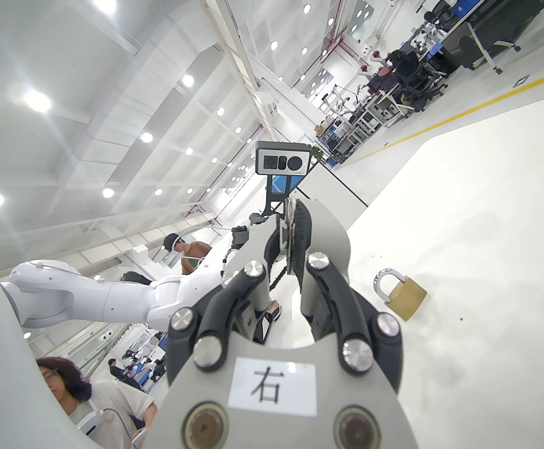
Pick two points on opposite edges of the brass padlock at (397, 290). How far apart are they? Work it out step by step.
True size ≈ 4.2 cm
Opposite edges: (386, 304), (409, 277)
Size in pixels = √((409 − 386)² + (304 − 277)²) = 35 px
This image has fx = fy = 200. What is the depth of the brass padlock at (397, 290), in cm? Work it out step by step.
Depth = focal length × true size / size in pixels = 200 × 4.2 / 35 = 24.0 cm
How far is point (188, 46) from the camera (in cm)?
302.3
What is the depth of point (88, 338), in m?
3.78
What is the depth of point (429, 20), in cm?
282.1
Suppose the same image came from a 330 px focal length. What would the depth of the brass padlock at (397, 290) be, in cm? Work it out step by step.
Depth = focal length × true size / size in pixels = 330 × 4.2 / 35 = 39.6 cm
